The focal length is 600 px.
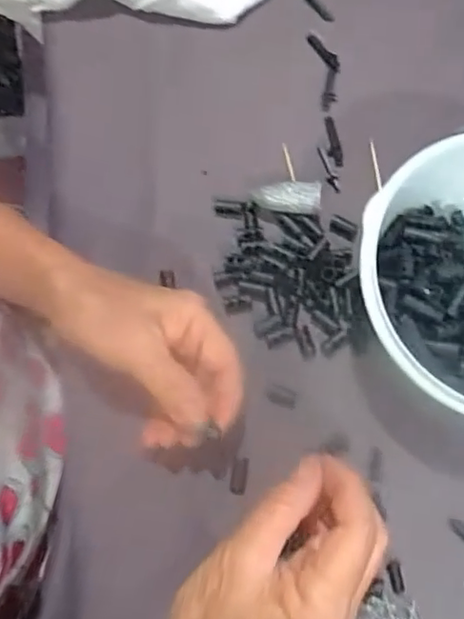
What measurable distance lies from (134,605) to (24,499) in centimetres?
9.4

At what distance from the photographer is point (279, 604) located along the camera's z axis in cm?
26.3

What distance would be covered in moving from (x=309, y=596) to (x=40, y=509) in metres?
0.220

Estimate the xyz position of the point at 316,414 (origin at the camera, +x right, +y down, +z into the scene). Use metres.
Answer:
(0.055, 0.066, 0.379)

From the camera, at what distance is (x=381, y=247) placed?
367 mm

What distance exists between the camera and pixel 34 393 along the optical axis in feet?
1.363

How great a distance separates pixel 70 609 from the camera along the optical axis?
0.400m

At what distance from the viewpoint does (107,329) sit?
1.091 ft

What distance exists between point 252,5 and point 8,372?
30.6 centimetres

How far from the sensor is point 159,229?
1.347ft

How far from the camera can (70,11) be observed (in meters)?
0.448

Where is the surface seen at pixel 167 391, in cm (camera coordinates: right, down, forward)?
(-3.3, 4.3, 32.9)

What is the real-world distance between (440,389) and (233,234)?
6.76 inches

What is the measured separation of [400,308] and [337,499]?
0.117 m

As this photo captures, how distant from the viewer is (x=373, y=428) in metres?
0.370

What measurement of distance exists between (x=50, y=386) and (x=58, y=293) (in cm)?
11.9

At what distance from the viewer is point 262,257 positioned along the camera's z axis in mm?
392

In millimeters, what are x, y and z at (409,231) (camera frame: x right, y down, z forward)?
(114, -50, 369)
